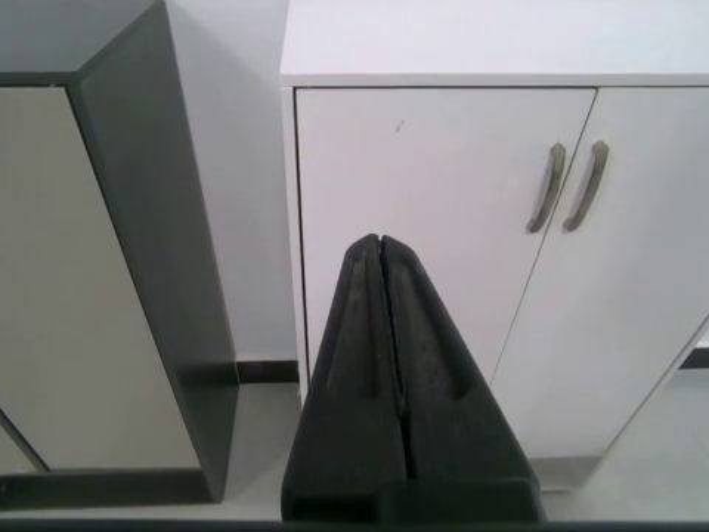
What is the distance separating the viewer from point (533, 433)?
843 mm

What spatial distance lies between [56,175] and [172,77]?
272 mm

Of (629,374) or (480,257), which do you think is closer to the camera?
(480,257)

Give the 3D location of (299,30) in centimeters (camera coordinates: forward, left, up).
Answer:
(51.9, 6.1, 25.3)

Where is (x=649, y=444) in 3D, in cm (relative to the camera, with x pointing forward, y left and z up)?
(110.7, -66.7, -40.4)

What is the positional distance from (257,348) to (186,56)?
643mm

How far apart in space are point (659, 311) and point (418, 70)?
0.471 metres

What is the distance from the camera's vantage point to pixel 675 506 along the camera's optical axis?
101.3 centimetres

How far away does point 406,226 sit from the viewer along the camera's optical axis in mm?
526

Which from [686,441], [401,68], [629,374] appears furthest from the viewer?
[686,441]

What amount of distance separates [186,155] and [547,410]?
70.4 cm

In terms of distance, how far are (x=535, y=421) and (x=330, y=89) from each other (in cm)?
65.8

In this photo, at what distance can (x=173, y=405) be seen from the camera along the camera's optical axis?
714 millimetres

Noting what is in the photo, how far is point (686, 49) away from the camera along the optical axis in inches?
18.95

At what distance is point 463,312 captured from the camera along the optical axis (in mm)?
621

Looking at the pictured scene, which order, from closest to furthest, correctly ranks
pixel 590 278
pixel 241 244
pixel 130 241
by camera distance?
pixel 130 241 < pixel 590 278 < pixel 241 244

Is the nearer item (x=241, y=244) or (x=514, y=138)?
(x=514, y=138)

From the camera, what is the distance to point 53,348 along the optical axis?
2.021ft

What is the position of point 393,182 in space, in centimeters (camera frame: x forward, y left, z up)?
(48.8, -3.7, 8.3)

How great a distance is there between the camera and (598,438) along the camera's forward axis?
87.1 centimetres

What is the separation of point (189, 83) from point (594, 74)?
21.52 inches

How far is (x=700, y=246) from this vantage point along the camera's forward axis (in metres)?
0.576

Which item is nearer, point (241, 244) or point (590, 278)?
point (590, 278)
